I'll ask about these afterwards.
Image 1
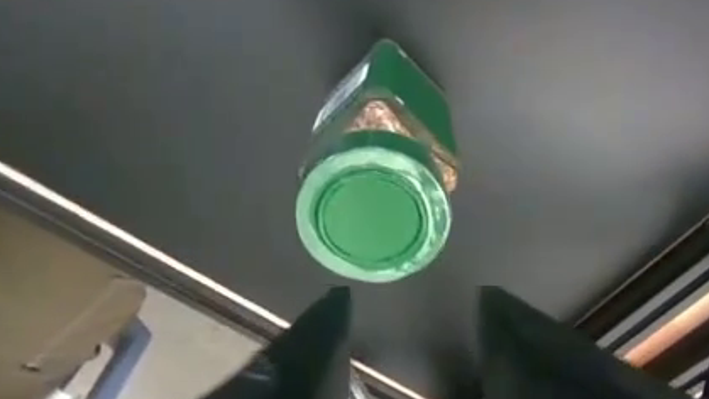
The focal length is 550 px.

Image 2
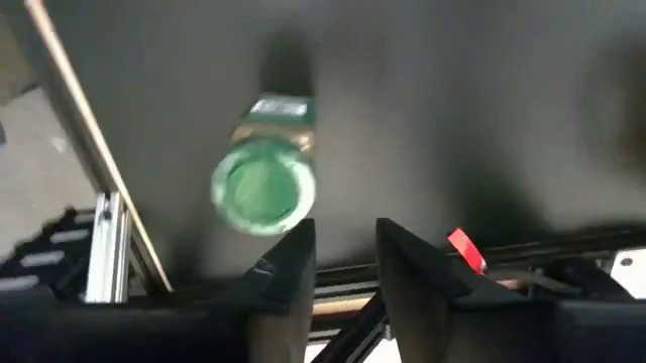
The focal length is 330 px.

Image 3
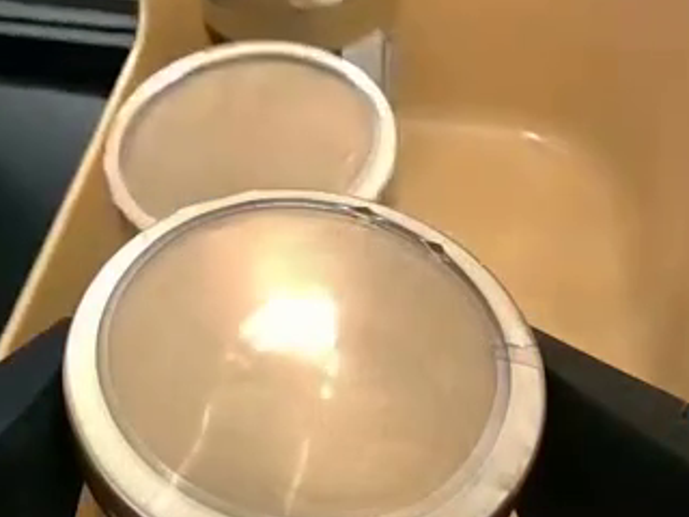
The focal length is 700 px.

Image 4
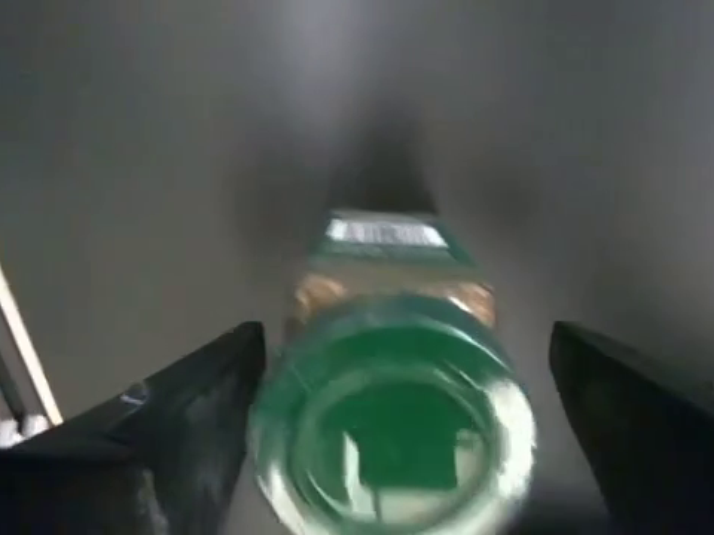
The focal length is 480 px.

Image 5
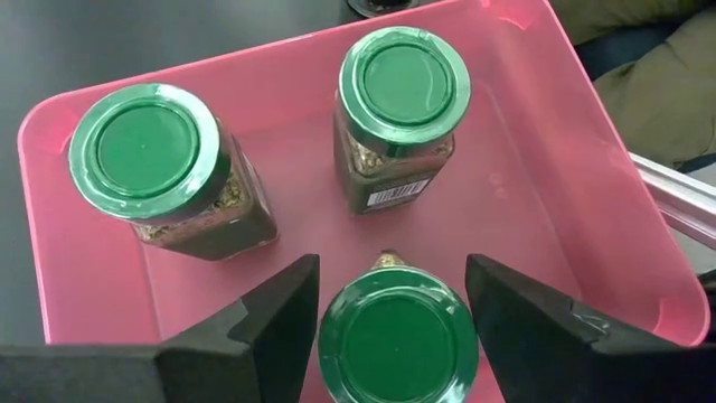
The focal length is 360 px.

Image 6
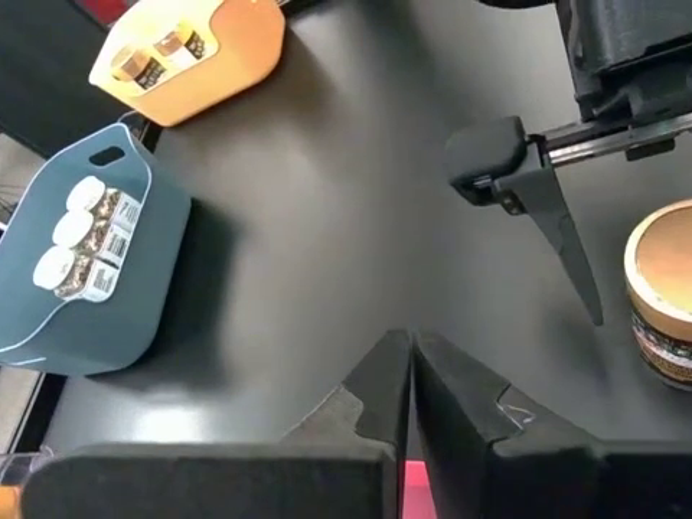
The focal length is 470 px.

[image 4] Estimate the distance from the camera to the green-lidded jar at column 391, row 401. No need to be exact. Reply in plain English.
Approximately 7cm.
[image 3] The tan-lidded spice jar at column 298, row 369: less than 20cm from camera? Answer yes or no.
Yes
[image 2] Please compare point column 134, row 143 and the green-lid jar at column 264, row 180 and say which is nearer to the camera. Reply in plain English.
The green-lid jar at column 264, row 180 sits closer.
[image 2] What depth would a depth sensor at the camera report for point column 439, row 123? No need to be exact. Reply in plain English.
24cm.
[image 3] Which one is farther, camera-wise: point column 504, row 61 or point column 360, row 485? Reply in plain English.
The more distant is point column 504, row 61.
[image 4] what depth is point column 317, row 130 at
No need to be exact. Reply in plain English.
Its depth is about 16cm.
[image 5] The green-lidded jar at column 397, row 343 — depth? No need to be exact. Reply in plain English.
9cm.
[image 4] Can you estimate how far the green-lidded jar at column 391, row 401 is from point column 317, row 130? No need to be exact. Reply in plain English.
Roughly 12cm in a straight line.
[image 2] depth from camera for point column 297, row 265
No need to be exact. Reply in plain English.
7cm.
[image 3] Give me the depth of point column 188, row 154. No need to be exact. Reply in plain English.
Roughly 14cm.
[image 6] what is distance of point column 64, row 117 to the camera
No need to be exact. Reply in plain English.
Depth: 176cm.
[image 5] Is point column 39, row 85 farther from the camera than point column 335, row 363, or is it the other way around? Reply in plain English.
Probably point column 39, row 85.
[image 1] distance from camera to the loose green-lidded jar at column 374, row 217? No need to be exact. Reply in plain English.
Maybe 15cm.
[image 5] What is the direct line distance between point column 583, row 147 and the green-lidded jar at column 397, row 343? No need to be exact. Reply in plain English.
approx 16cm
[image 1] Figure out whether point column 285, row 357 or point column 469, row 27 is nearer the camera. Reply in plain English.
Point column 285, row 357, it seems.
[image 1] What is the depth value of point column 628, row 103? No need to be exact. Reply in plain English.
I'd say 24cm.
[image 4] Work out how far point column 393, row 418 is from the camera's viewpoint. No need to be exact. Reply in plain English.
Estimated at 7cm.
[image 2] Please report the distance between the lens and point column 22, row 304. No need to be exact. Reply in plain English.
It's 32cm away.
